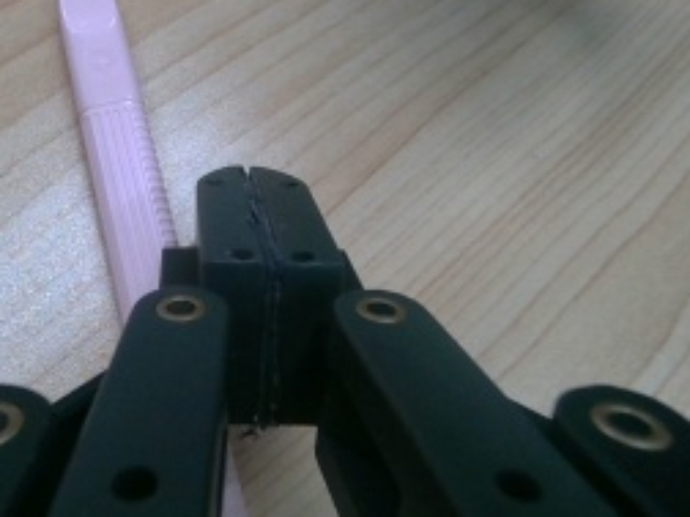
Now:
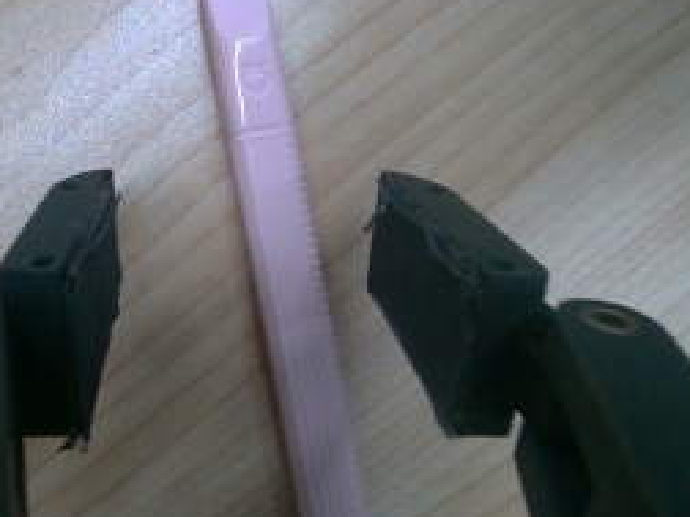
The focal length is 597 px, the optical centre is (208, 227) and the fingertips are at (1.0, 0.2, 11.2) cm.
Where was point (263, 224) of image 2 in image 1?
[110, 191]
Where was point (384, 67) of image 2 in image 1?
[235, 71]
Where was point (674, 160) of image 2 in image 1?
[513, 153]
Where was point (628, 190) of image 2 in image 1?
[478, 178]
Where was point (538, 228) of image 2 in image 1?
[400, 212]
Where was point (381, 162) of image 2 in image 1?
[238, 152]
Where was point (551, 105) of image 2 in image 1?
[392, 107]
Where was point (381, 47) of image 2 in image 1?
[231, 56]
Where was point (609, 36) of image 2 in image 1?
[431, 55]
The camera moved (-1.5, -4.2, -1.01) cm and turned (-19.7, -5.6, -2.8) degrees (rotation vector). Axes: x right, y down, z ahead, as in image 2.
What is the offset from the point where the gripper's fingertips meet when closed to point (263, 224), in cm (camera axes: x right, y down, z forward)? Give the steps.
Match in image 1: (110, 191)
Lens distortion: small
With the camera's turn undone = (110, 191) rotated by (19.7, 5.6, 2.8) degrees = (171, -30)
Disparity in y = -30 − 224 = -254 px
Pixels from centre = -30 − 227 = -257 px
Depth = (focal length × move down − pixels from centre × move ahead) / disparity = (597 × (-4.2) − (-257) × (-1.01)) / (-254) = (-2507.4 − 259.57) / (-254) = -2766.97 / (-254) = 10.9 cm
Right of the camera = (x − centre x) × depth / focal length = (263 − 208) × 10.9 / 597 = 1.0 cm
Down from the camera = (y − centre y) × depth / focal length = (224 − 227) × 10.9 / 597 = -0.1 cm
From the fingertips = (right, down, depth) − fingertips = (1.0, -0.1, 10.9) − (1.0, 0.2, 11.2) = (0.0, -0.3, -0.3) cm
Is that point where the fingertips would close? yes
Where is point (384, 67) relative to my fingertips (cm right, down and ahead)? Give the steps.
Match in image 1: (235, 71)
Lens distortion: small
With the camera's turn undone = (235, 71) rotated by (19.7, 5.6, 2.8) degrees = (319, -181)
Disparity in y = -181 − 67 = -248 px
Pixels from centre = -181 − 227 = -408 px
Depth = (focal length × move down − pixels from centre × move ahead) / disparity = (597 × (-4.2) − (-408) × (-1.01)) / (-248) = (-2507.4 − 412.08) / (-248) = -2919.48 / (-248) = 11.8 cm
Right of the camera = (x − centre x) × depth / focal length = (384 − 208) × 11.8 / 597 = 3.5 cm
Down from the camera = (y − centre y) × depth / focal length = (67 − 227) × 11.8 / 597 = -3.2 cm
From the fingertips = (right, down, depth) − fingertips = (3.5, -3.2, 11.8) − (1.0, 0.2, 11.2) = (2.5, -3.4, 0.6) cm
Is that point where the fingertips would close? no
